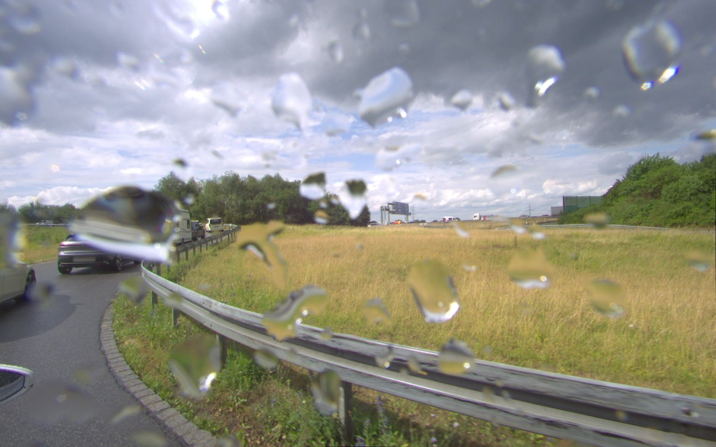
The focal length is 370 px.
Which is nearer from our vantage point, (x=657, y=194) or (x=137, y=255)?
(x=137, y=255)

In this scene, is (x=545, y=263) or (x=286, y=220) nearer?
(x=545, y=263)

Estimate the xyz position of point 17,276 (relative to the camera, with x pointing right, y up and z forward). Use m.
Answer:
(-7.03, -0.92, 7.55)

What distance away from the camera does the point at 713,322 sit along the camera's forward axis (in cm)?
640

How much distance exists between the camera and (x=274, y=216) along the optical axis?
78.0 meters

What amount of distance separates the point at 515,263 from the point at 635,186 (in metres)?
55.9

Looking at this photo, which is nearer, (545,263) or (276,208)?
(545,263)

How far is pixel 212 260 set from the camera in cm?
1673

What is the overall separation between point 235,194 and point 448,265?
6503 centimetres

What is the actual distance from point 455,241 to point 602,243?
31.0 ft

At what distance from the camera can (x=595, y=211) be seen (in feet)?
226

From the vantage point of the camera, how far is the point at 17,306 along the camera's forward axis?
7.41 m

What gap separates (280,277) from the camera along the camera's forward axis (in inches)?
437

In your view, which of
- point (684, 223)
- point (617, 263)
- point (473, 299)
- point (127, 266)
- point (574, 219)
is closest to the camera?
point (473, 299)

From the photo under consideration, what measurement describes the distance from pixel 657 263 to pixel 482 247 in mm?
8605

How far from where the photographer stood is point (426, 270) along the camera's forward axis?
15168 millimetres

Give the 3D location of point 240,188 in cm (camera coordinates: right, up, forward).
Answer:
(-2490, 846, 7731)

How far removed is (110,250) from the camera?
505 inches

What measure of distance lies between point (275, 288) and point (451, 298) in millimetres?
4417

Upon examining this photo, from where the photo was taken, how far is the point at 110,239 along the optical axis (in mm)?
12965

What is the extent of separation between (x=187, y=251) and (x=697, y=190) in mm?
59122

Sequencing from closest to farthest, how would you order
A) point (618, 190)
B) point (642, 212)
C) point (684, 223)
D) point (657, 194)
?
point (684, 223) → point (642, 212) → point (657, 194) → point (618, 190)

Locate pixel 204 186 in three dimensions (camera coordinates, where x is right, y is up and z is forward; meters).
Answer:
(-32.73, 9.05, 77.87)
